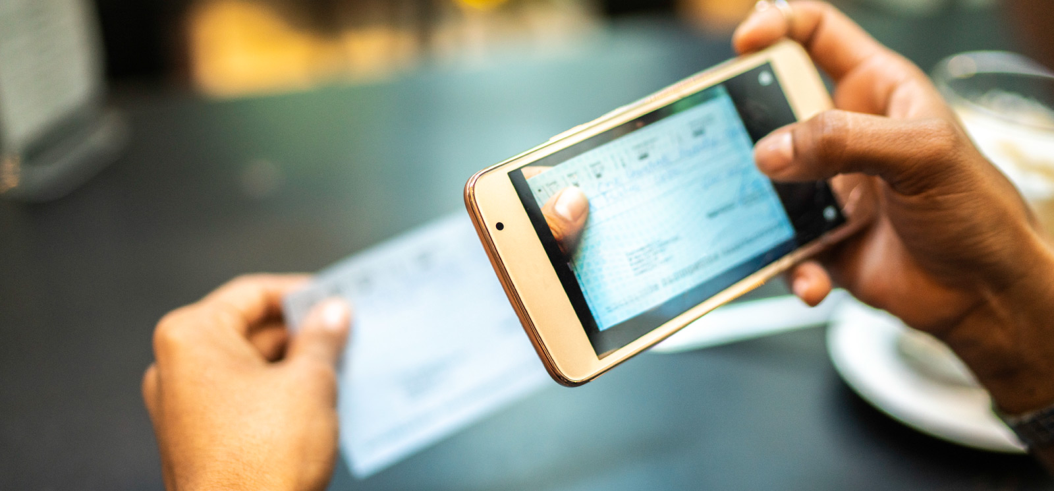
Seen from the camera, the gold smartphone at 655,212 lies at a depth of 32.0 centimetres.
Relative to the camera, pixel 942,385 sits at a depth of 35.5 centimetres.
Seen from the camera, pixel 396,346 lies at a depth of 36.0 centimetres.
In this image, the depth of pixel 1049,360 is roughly 33.1 centimetres.
